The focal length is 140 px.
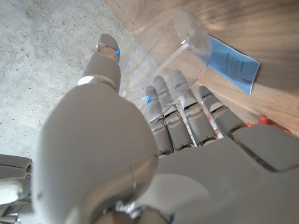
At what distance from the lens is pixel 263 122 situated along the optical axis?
19.4 centimetres

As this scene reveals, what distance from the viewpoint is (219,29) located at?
138 millimetres

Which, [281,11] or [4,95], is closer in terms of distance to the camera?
[281,11]

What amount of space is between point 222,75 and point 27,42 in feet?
2.641

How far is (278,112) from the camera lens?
0.158m

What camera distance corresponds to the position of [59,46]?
0.669 meters

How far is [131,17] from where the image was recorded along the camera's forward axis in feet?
1.392

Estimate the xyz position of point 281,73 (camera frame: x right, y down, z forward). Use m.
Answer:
(0.114, -0.031, 0.113)

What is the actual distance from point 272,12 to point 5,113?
1.021 metres

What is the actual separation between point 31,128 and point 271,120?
3.320 ft

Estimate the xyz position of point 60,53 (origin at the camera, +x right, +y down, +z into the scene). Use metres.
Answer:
(-0.411, -0.249, 0.682)

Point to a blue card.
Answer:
(230, 64)

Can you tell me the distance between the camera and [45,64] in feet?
2.254

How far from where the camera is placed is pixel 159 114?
0.121 metres

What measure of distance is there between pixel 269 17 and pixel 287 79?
5.6cm

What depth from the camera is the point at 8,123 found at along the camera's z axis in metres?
0.756

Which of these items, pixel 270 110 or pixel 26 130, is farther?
pixel 26 130

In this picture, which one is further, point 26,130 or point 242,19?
point 26,130
